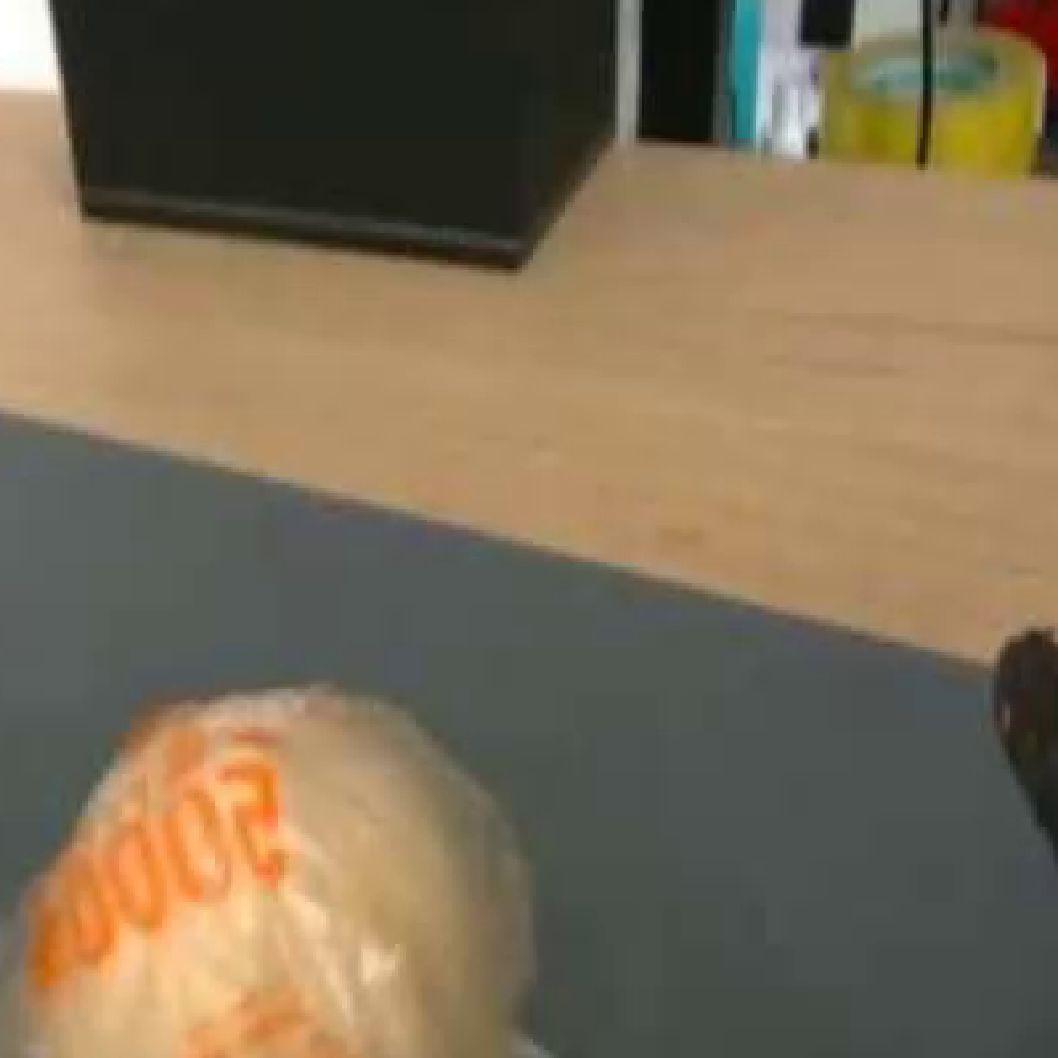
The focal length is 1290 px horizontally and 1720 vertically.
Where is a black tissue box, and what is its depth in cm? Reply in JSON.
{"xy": [372, 67], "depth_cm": 46.2}
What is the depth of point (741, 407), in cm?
38.7
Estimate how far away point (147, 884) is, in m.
0.195
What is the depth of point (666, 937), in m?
0.254
